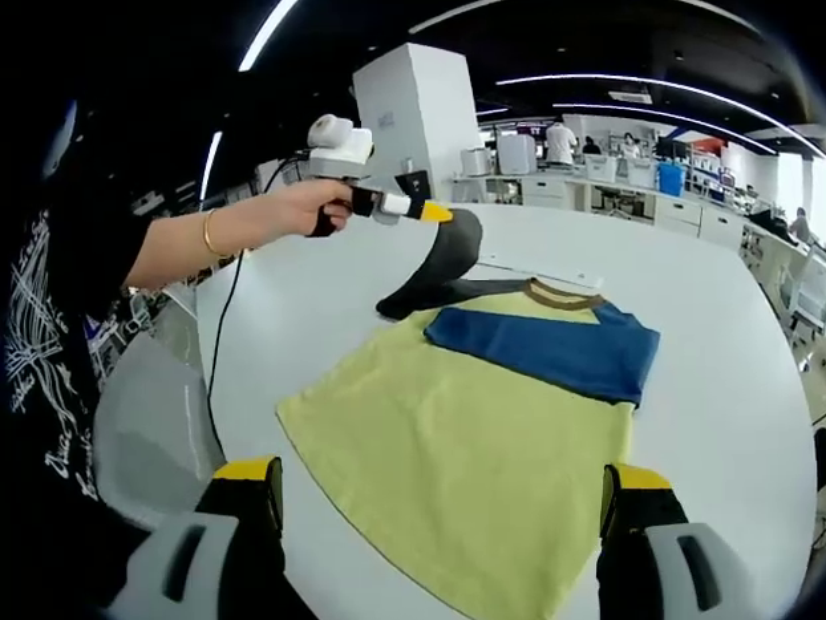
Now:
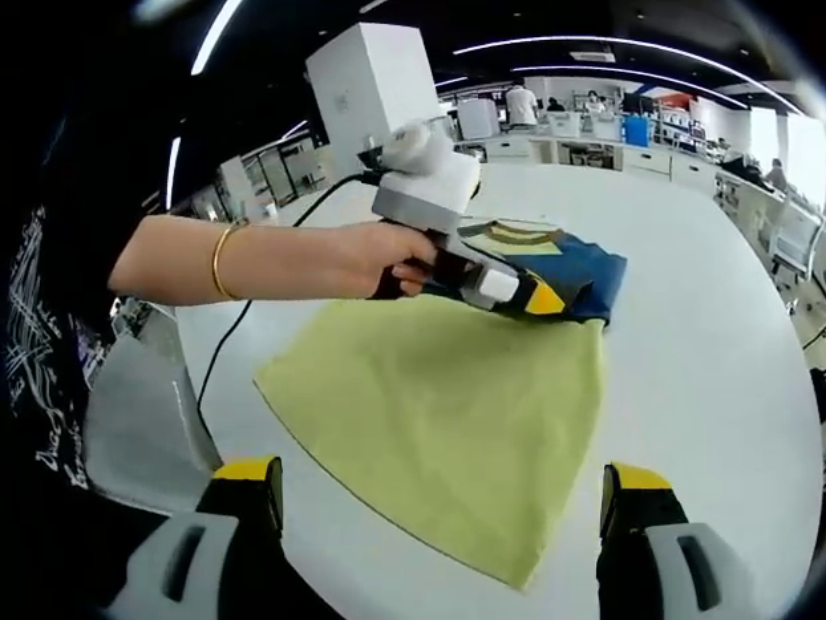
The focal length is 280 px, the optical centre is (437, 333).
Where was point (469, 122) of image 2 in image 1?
[508, 157]
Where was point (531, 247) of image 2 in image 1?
[568, 312]
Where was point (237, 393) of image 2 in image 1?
[258, 423]
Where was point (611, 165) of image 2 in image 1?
[641, 211]
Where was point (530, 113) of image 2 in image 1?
[567, 152]
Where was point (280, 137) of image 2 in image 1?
hidden
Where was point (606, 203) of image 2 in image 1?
[642, 265]
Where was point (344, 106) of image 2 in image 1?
[386, 126]
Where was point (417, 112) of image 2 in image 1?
[456, 139]
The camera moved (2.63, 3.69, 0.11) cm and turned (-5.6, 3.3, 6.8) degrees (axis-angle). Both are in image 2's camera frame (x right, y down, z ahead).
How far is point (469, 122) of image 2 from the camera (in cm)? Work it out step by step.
Same point in image 1: (508, 157)
Lens distortion: too large to triangulate
Estimated depth ≈ 185.2 cm
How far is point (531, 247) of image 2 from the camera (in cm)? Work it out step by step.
Same point in image 1: (568, 312)
Lens distortion: too large to triangulate
Estimated depth ≈ 37.6 cm
